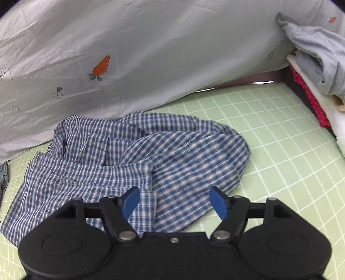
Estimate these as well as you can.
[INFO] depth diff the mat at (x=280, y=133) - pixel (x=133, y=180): 49 mm
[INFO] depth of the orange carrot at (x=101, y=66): 282 mm
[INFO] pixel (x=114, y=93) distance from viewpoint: 351 mm
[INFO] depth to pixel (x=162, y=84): 358 mm
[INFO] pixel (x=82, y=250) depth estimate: 41 mm
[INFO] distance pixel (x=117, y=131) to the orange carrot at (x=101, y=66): 149 mm
